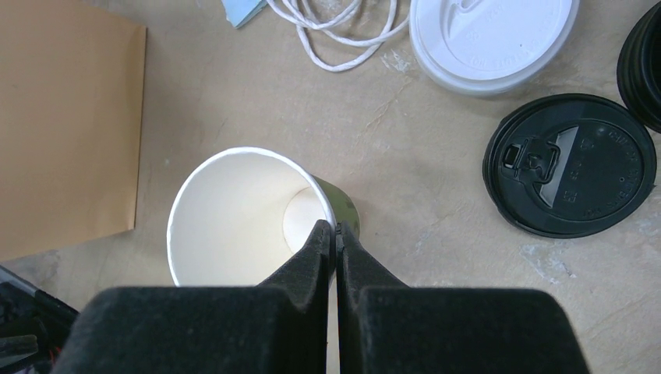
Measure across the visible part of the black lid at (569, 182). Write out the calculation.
Actual size ~ 8.6 cm
Edges: (569, 94), (569, 237)
Size in the image = 237 - 94 = 143 px
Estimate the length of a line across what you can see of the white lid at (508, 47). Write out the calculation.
Actual size ~ 7.9 cm
Edges: (413, 47), (560, 47)
Size in the image = 560 - 413 = 147 px
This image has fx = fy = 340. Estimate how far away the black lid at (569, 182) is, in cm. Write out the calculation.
Depth = focal length * actual size / size in the image = 340 * 8.6 / 143 = 20.4 cm
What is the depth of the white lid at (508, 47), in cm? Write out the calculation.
Depth = focal length * actual size / size in the image = 340 * 7.9 / 147 = 18.3 cm
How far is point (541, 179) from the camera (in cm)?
20.9
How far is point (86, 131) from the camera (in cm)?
28.9
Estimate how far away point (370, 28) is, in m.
0.251
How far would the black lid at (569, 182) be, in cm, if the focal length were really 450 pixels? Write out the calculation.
Depth = focal length * actual size / size in the image = 450 * 8.6 / 143 = 27.1 cm
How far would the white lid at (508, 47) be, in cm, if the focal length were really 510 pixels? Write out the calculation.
Depth = focal length * actual size / size in the image = 510 * 7.9 / 147 = 27.4 cm
